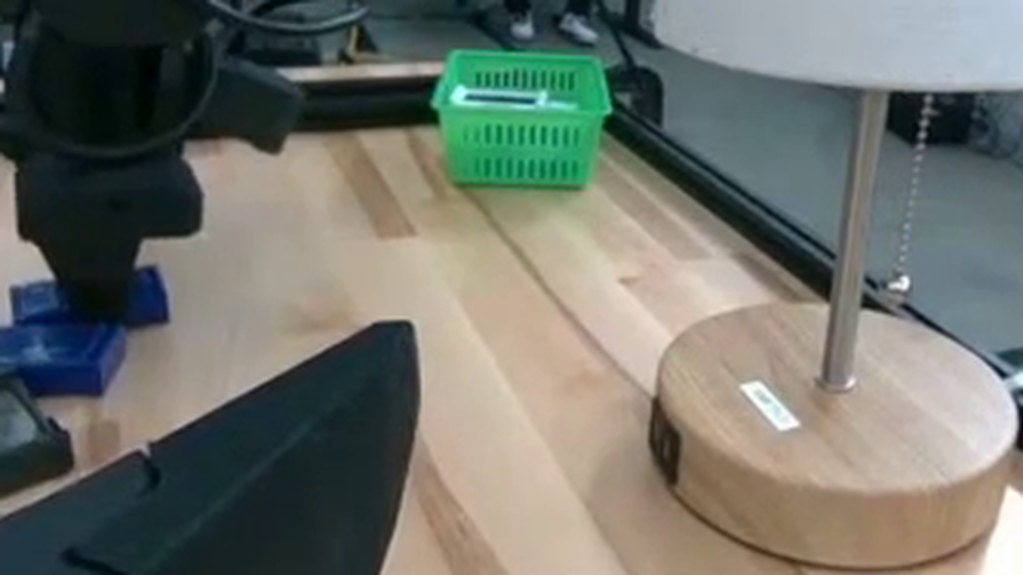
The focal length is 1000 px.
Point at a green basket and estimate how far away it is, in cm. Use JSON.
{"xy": [514, 149], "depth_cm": 64.3}
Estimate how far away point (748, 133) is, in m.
3.617
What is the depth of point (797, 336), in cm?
42.4
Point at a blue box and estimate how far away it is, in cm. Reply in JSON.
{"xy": [62, 358], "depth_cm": 40.0}
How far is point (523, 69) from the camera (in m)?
0.737
